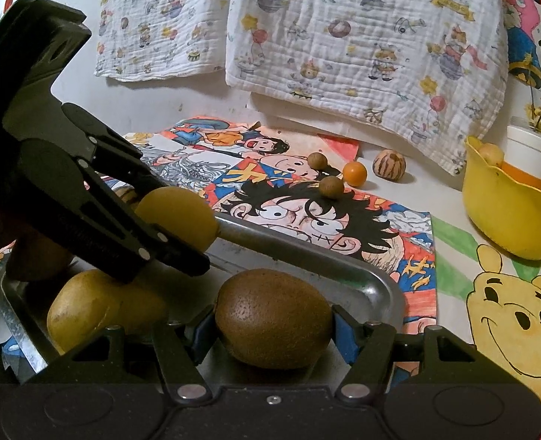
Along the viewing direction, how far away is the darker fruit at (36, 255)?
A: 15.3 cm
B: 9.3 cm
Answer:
A
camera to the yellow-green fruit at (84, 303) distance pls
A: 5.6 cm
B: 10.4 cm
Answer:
B
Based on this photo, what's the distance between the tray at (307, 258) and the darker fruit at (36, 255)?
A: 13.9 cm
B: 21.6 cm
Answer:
B
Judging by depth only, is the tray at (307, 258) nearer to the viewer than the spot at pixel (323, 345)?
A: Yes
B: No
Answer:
B
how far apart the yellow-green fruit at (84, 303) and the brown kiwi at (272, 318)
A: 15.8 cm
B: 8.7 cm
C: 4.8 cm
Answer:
B
